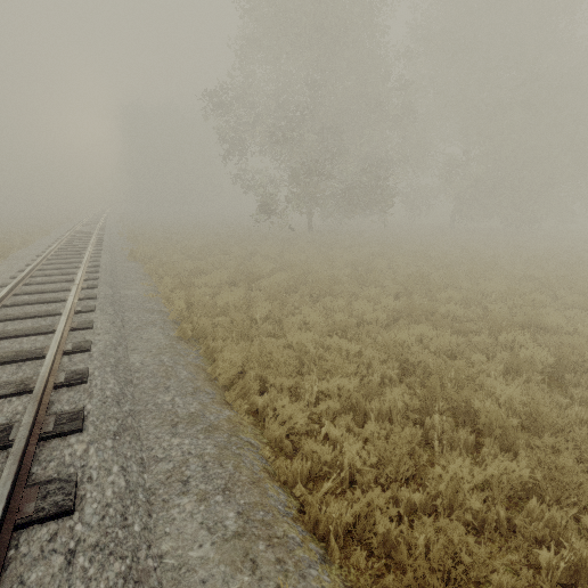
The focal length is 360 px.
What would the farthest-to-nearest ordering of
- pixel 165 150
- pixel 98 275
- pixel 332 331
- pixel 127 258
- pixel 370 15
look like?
pixel 165 150 → pixel 370 15 → pixel 127 258 → pixel 98 275 → pixel 332 331

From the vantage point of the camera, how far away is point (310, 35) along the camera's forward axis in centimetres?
2309

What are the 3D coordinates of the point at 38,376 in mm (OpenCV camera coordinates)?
(-3599, 1178, 5031)

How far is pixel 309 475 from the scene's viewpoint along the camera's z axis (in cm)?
423

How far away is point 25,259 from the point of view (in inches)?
610

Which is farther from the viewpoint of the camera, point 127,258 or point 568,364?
point 127,258

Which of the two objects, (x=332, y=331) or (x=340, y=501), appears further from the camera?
(x=332, y=331)

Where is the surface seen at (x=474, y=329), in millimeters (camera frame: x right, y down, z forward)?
(4285, 884, 8642)

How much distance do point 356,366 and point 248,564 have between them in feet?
12.8

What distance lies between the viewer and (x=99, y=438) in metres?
3.83

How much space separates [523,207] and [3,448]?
34.5m

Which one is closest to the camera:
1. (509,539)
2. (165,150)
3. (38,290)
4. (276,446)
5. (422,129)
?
(509,539)

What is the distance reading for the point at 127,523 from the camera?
2.84 m

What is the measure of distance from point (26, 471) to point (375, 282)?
36.5 ft

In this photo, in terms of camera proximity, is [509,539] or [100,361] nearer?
[509,539]

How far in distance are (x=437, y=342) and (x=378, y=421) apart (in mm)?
2518

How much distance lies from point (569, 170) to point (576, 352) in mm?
27359

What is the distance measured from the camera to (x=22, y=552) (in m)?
2.52

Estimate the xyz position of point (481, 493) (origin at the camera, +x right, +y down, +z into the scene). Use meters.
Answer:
(1.94, 2.07, 3.63)

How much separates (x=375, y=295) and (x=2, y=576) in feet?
31.7

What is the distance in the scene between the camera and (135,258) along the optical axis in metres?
15.8

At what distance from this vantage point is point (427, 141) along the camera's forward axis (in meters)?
32.4

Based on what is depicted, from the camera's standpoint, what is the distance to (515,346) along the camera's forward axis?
23.6 ft
